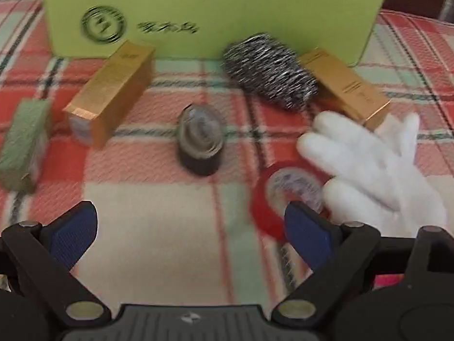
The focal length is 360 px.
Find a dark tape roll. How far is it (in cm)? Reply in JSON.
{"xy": [201, 125], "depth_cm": 22.5}
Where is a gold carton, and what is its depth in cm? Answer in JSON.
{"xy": [107, 97], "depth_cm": 22.3}
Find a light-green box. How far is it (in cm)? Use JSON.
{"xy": [183, 7], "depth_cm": 26.3}
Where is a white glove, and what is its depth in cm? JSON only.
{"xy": [376, 187], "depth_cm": 19.8}
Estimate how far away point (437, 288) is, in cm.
5.7
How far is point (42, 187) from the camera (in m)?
0.206
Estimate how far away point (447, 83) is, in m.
0.320
